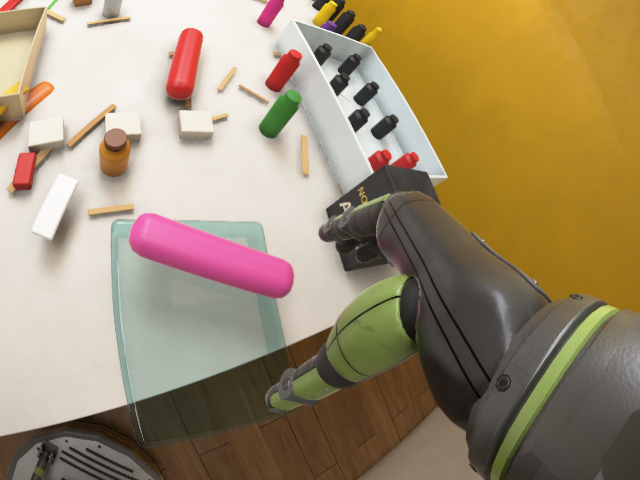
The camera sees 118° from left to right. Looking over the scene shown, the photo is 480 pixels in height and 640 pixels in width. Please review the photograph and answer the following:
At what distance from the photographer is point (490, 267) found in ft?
0.26

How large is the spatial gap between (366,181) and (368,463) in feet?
4.50

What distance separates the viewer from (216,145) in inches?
20.35

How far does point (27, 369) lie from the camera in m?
0.23

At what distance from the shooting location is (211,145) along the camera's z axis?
0.51 m

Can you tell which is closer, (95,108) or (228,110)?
(95,108)

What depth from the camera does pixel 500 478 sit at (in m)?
0.05

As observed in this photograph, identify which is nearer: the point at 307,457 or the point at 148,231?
the point at 148,231

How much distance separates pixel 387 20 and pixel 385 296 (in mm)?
1850

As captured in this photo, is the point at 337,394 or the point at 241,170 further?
the point at 337,394

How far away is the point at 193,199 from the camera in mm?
456

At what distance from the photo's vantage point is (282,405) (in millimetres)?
146

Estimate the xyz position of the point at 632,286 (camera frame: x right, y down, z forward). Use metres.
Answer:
(1.232, 0.183, 0.778)

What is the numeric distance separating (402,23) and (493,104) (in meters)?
0.69

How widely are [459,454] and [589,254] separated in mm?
998

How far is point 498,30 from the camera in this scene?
3.302 ft

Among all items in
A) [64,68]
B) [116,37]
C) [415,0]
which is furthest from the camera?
[415,0]

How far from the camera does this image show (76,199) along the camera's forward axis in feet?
1.13

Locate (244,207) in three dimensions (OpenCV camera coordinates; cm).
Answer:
(-12.5, -5.4, 50.5)

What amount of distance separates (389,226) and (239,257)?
27.2 centimetres

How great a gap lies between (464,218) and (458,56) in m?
0.78

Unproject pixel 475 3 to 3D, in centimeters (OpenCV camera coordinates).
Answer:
(72.8, -110.8, 103.7)

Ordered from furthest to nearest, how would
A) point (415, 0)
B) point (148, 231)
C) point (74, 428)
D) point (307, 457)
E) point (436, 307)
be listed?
point (415, 0) → point (307, 457) → point (74, 428) → point (148, 231) → point (436, 307)
